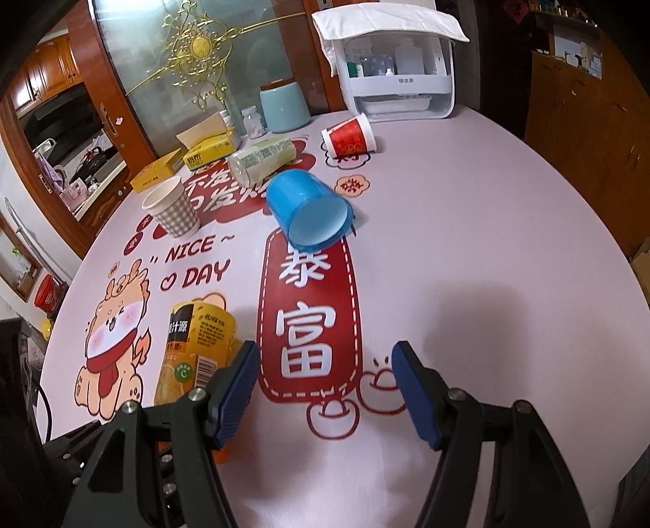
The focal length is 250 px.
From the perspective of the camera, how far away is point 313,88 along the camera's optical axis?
1.792 ft

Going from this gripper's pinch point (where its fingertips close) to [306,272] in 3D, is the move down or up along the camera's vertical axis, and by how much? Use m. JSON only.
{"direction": "up", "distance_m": 0.044}

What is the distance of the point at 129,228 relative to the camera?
44.4 cm

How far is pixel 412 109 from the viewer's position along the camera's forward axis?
1.459 ft

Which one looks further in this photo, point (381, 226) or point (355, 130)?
point (355, 130)

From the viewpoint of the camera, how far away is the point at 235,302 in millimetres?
248

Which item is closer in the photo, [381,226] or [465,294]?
[465,294]

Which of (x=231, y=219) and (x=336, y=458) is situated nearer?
(x=336, y=458)

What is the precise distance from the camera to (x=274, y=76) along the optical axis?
1.700ft

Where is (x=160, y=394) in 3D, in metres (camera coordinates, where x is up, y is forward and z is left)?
(-0.081, 0.134, 0.117)

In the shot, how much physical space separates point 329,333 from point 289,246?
0.390 feet

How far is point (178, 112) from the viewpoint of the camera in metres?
0.544

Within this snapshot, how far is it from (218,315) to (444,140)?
1.547 ft

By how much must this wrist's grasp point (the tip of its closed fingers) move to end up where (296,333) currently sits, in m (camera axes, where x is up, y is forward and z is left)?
(-0.011, 0.084, 0.027)

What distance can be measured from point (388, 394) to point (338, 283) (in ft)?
0.370

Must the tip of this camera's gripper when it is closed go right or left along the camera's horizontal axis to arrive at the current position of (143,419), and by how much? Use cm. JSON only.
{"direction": "left", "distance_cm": 6.7}

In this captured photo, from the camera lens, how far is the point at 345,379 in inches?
7.15

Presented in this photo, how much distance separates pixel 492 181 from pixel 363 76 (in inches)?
13.07

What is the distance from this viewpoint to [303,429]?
16.3 cm

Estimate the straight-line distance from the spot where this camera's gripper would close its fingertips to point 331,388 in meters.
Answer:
0.069

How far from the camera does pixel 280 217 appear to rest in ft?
0.805

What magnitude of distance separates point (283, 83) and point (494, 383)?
2.121ft

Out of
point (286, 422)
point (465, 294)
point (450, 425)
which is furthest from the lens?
point (465, 294)

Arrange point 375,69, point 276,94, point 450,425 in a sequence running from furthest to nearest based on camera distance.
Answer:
point 276,94, point 375,69, point 450,425

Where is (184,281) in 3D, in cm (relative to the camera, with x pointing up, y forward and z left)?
(-0.2, 28.4, 18.2)

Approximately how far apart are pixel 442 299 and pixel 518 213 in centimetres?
18.6

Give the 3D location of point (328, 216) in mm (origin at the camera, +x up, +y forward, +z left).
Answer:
(65, 251, -3)
